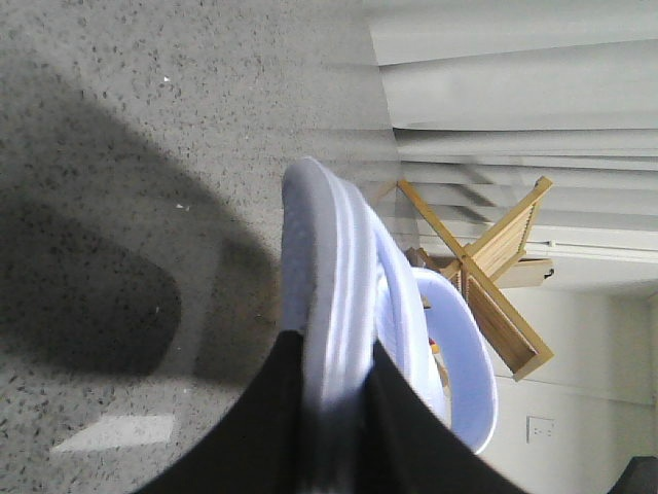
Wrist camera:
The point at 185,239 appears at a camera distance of 27.0 centimetres.
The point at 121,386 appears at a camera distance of 22.7 centimetres.
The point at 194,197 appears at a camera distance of 27.6 centimetres.
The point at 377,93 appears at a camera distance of 73.7 centimetres.
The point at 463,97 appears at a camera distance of 78.5 centimetres.
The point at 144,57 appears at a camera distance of 22.8 centimetres.
